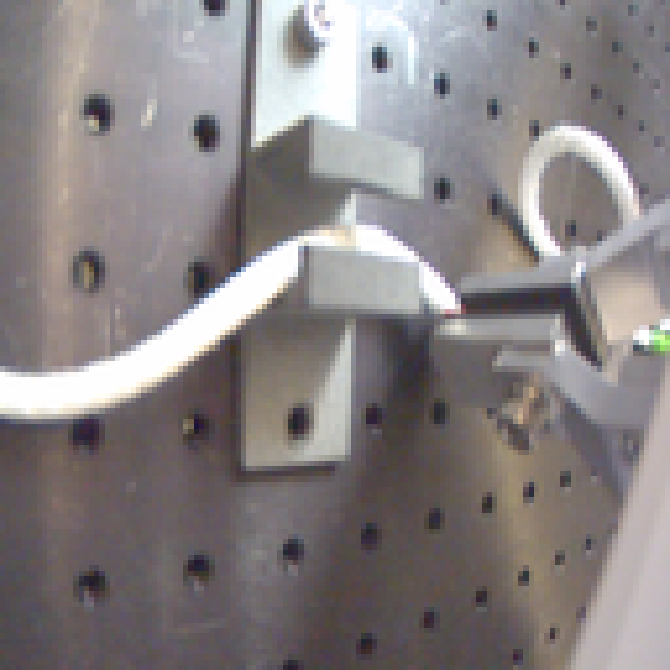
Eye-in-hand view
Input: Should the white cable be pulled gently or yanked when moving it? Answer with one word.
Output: Gently
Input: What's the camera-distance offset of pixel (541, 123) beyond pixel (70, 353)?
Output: Approximately 3.7 inches.
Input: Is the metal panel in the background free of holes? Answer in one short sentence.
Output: No, it has many holes in it.
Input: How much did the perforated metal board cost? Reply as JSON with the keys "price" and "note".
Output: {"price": null, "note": "The photo doesn't show what the board cost, so I can't tell."}
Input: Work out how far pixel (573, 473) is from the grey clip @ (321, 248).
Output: Approximately 6.2 inches.
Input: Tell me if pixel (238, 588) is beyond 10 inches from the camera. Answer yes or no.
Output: No.
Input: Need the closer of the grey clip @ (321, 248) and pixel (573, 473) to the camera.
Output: The grey clip @ (321, 248).
